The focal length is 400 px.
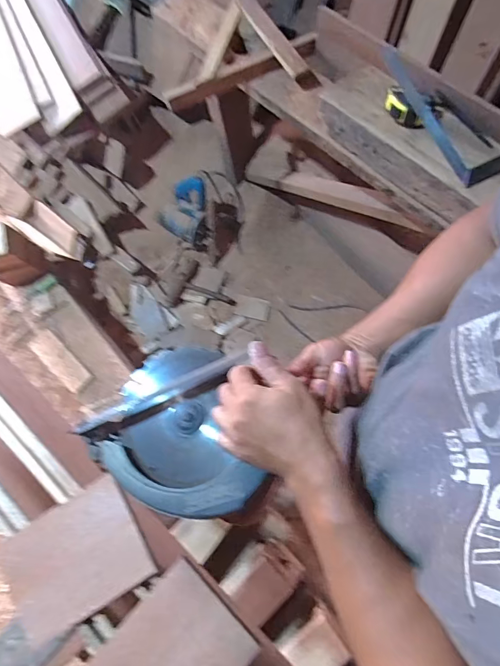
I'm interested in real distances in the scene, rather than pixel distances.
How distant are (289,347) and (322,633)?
0.84 meters

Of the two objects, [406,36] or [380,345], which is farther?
[406,36]

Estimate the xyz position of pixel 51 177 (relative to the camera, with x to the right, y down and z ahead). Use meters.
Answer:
(-0.689, -0.541, 1.415)

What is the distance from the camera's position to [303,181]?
121.9cm

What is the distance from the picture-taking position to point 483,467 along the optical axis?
261 mm

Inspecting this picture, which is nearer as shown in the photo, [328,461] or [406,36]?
[328,461]

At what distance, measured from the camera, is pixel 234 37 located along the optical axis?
3.128 feet

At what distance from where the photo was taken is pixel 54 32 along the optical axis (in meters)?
1.32

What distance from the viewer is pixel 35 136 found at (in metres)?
1.34

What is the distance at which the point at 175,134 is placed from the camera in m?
1.56

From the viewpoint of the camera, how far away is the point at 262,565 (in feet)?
3.69

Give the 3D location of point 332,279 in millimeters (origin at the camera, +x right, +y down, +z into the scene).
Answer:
(302, -195, 1469)

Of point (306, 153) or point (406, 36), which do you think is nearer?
point (406, 36)

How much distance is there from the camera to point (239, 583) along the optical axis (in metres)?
1.10

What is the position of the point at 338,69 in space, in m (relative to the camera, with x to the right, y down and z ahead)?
(0.201, -0.594, 0.894)

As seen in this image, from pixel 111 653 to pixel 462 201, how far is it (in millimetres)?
826

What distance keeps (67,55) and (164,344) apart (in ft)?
3.25

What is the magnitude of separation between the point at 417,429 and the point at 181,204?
4.265ft

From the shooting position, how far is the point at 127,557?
518 mm

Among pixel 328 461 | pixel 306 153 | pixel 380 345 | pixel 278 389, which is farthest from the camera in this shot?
pixel 306 153

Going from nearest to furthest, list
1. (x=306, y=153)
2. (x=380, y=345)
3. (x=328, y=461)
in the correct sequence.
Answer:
(x=328, y=461) < (x=380, y=345) < (x=306, y=153)

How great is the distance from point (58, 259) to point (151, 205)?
1.407ft

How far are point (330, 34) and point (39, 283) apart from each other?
41.23 inches
